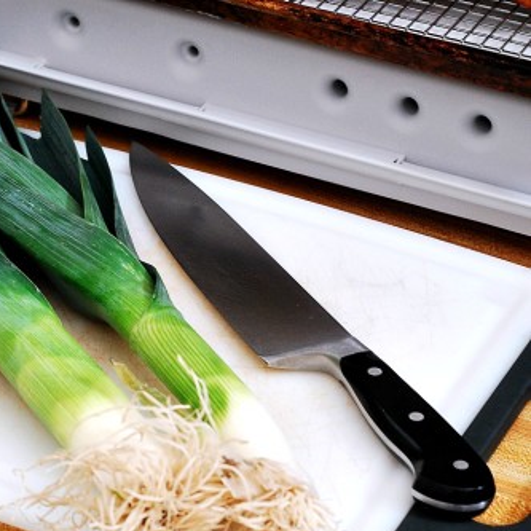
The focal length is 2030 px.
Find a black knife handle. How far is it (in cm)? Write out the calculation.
Pixel: (420, 437)
Endpoints: (348, 356), (482, 511)
Size in pixels = √((482 - 348)² + (511 - 356)²) = 205 px
True size ≈ 11.1 cm
Depth = focal length × true size / size in pixels = 2030 × 11.1 / 205 = 109.9 cm
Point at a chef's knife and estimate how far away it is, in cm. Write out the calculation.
Pixel: (306, 335)
Endpoints: (131, 166), (488, 504)
Size in pixels = √((488 - 131)² + (504 - 166)²) = 492 px
True size ≈ 28.8 cm
Depth = focal length × true size / size in pixels = 2030 × 28.8 / 492 = 118.8 cm
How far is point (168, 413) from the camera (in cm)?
103.8
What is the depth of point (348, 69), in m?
1.278
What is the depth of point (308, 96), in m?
1.305
